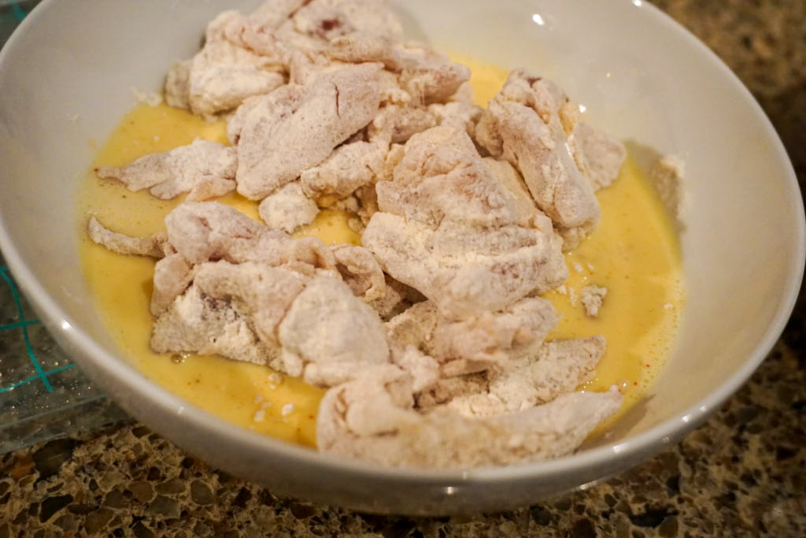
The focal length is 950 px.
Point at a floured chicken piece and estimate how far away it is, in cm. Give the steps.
Position in the image: (449, 433)
Endpoints: (316, 424), (614, 411)
Span in pixels = sqrt((614 - 316)^2 + (424 - 411)^2) = 298 px
Physical span ≈ 8.2 cm
Depth = focal length * physical span / span in pixels = 950 * 8.2 / 298 = 26.1 cm
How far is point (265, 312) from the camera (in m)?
0.284
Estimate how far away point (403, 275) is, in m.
0.307
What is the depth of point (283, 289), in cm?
28.6
